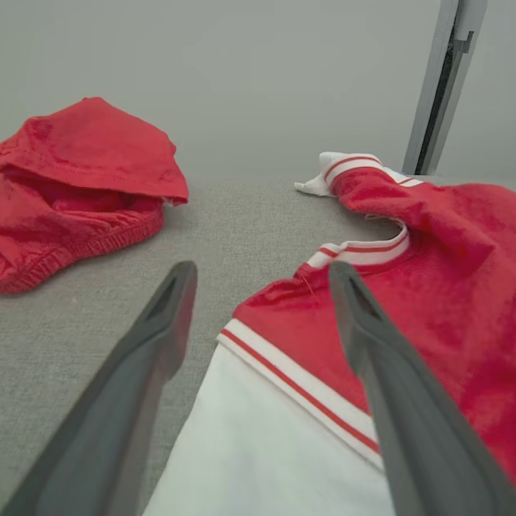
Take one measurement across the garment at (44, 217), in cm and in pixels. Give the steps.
Real size ≈ 9.4 cm
Edge pixels: (10, 138), (66, 266)
Size in the image = sqrt((66 - 10)^2 + (266 - 138)^2) = 140 px
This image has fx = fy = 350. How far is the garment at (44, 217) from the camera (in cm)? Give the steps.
Distance from the camera = focal length * real size / size in the image = 350 * 9.4 / 140 = 23.5 cm
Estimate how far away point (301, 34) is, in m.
0.583
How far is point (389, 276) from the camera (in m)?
0.237
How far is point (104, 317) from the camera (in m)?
0.223
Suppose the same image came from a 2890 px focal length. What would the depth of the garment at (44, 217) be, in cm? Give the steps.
Distance from the camera = focal length * real size / size in the image = 2890 * 9.4 / 140 = 194.0 cm
